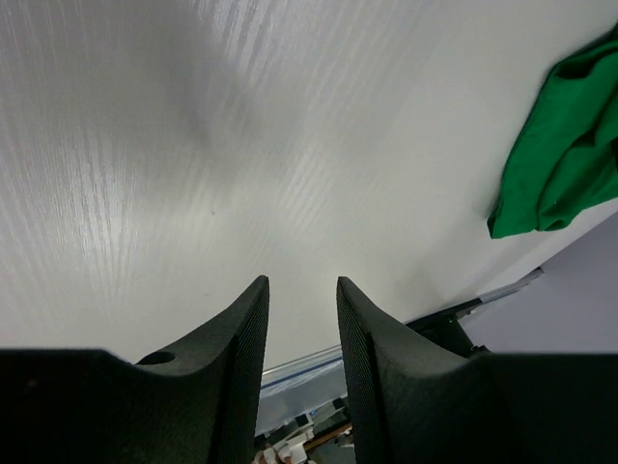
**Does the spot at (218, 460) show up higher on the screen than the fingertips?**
no

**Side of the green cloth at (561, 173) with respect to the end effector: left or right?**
right

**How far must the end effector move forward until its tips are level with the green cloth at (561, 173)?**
~11.5 cm

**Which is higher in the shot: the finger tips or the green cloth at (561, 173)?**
the green cloth at (561, 173)

